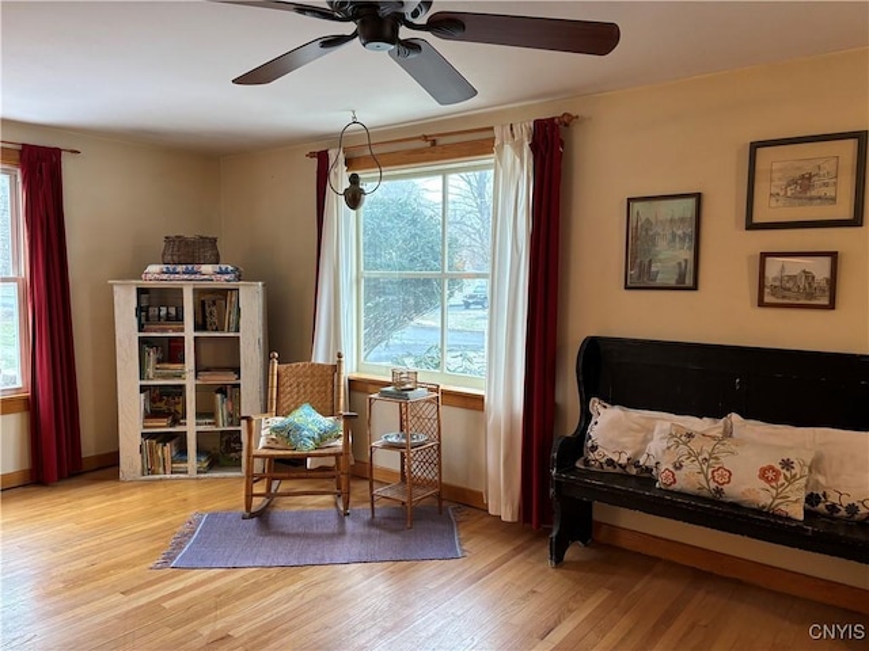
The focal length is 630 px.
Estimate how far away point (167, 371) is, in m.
4.43
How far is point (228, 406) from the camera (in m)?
4.50
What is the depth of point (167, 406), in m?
4.56
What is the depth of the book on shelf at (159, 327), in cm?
439.1
